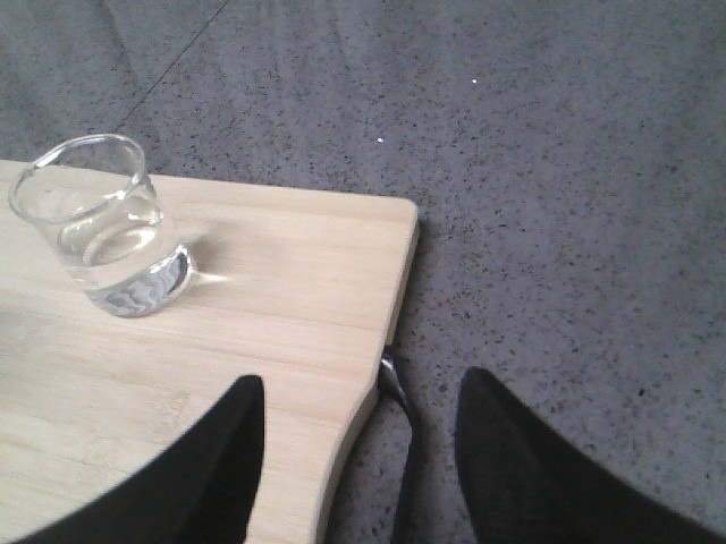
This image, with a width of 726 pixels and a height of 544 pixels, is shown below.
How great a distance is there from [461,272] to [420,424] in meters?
0.082

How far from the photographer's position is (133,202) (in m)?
0.202

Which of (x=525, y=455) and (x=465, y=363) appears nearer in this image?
(x=525, y=455)

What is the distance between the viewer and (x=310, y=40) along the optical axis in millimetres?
419

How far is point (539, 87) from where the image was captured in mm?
347

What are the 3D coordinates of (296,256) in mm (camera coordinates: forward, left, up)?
(244, 31, 1)

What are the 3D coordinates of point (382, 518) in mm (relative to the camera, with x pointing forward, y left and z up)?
(182, -5, -84)

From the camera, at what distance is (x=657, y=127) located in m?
0.309

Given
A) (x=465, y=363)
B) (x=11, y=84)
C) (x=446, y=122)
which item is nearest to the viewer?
(x=465, y=363)

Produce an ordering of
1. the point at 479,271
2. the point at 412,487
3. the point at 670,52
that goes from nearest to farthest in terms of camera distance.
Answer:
the point at 412,487 → the point at 479,271 → the point at 670,52

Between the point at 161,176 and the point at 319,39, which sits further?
the point at 319,39

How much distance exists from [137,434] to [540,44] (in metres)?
0.343

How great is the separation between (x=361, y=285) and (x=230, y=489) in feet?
0.478

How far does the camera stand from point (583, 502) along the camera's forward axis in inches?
2.72

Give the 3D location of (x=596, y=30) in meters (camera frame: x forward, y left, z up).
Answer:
(0.388, -0.159, 0.159)

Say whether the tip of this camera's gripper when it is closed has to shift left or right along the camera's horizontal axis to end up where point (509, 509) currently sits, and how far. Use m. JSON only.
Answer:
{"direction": "right", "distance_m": 0.021}

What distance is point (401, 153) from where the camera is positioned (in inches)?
12.42

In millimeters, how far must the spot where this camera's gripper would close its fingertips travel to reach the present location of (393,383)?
84

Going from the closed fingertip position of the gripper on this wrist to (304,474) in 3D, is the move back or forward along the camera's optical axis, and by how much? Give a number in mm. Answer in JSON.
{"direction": "forward", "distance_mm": 61}

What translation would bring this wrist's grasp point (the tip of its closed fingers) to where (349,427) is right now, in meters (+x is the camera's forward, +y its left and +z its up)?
(0.071, 0.006, -0.025)

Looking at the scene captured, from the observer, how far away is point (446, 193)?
0.289 meters

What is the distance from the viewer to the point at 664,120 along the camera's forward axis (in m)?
0.313

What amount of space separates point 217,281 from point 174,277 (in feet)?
0.058

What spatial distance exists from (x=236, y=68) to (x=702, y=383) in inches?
13.54

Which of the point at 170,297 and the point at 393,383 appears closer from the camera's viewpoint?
the point at 393,383

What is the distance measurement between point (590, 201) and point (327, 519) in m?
0.192

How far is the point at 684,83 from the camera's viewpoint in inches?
13.18
